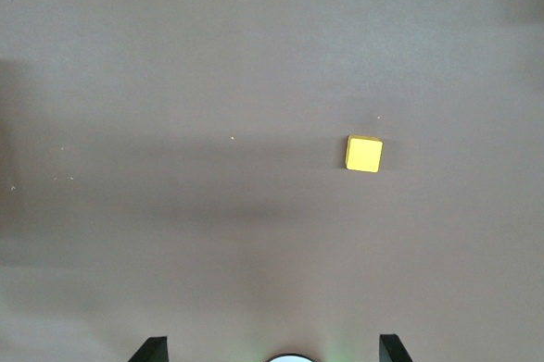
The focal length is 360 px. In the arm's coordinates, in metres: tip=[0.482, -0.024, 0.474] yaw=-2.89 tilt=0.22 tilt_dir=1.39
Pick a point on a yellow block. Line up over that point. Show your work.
Yellow block: pixel (364, 149)
Going straight down, the gripper lands at: (314, 159)
Offset right in the picture ≈ 0.081 m
Offset up in the picture ≈ 0.025 m
Picture right, in the arm's axes = (cos(yaw), sin(yaw)) = (cos(-2.89), sin(-2.89)) = (-0.969, -0.249)
Picture up, in the arm's axes = (-sin(yaw), cos(yaw)) = (0.249, -0.969)
Move = offset right * picture right + offset up * picture up = 0.081 * (-0.969, -0.249) + 0.025 * (0.249, -0.969) = (-0.072, -0.044) m
Target = tip + move = (0.482, -0.024) + (-0.072, -0.044) = (0.410, -0.068) m
Distance to move = sqrt((-0.072)^2 + (-0.044)^2) = 0.084 m
Lined up before moving (within 0.02 m)? 0.084 >= 0.02, so no
